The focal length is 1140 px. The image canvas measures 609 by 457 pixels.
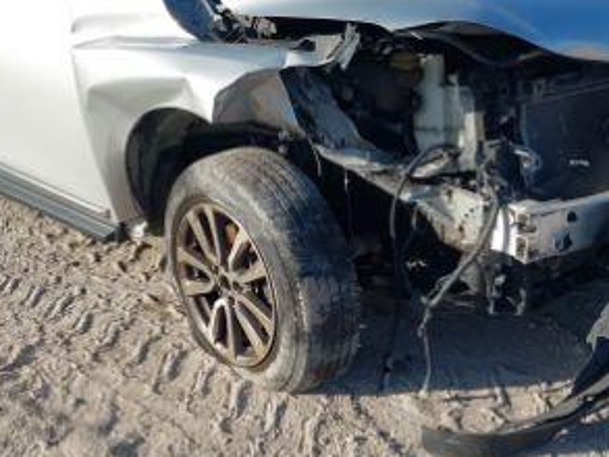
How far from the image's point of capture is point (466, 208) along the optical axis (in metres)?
3.42

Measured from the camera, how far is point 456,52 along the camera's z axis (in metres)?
3.63

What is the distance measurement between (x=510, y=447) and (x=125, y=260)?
2.03 metres

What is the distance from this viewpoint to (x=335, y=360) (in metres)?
3.65

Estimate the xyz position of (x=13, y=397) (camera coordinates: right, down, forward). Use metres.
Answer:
(-0.96, 0.56, 3.80)

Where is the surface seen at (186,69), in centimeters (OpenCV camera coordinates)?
(-38, -51, 358)

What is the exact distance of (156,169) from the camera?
13.4 ft

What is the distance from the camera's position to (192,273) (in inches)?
156

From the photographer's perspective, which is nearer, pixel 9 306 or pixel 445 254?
pixel 445 254

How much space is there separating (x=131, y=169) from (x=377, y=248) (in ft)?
3.00

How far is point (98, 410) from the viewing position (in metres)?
3.74

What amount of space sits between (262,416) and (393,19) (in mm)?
1333

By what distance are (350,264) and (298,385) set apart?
45 centimetres

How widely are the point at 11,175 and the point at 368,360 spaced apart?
1628 millimetres

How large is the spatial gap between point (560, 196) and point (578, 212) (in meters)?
0.16

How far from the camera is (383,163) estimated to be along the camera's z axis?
11.7 feet

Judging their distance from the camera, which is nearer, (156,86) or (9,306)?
(156,86)

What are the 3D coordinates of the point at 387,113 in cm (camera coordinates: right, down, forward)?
(27, -38, 375)

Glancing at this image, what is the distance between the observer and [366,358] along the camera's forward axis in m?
4.07

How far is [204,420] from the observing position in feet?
12.1

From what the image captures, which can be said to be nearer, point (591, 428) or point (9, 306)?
point (591, 428)
